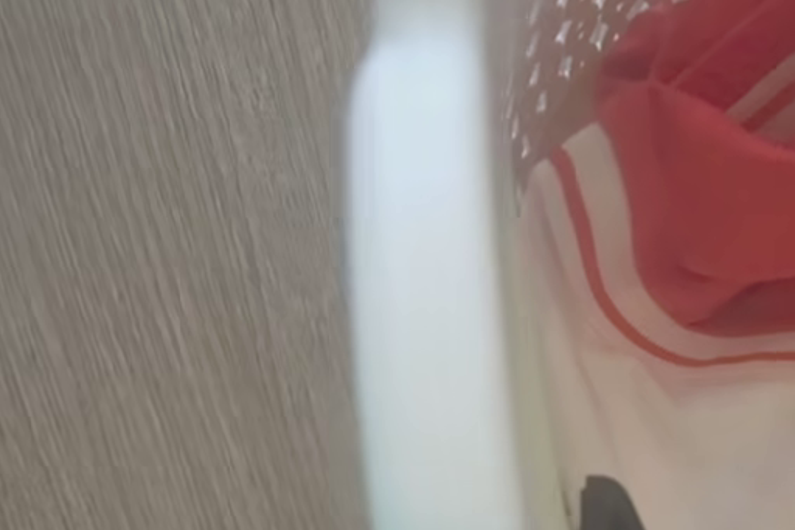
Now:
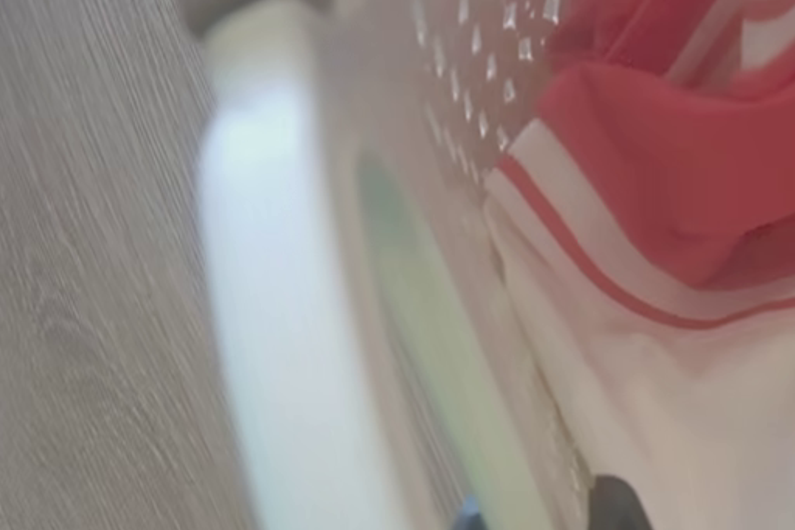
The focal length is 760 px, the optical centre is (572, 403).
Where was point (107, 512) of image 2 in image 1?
out of view
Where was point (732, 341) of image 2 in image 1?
moved
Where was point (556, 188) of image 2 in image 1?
moved
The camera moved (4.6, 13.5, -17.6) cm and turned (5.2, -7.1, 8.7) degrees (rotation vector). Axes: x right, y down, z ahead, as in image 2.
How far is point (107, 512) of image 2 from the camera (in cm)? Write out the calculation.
Match in image 1: out of view, so can't triangulate
Depth: about 41.5 cm
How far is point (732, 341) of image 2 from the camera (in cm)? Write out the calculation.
Match in image 1: it moved, so can't triangulate
Depth: about 15.1 cm
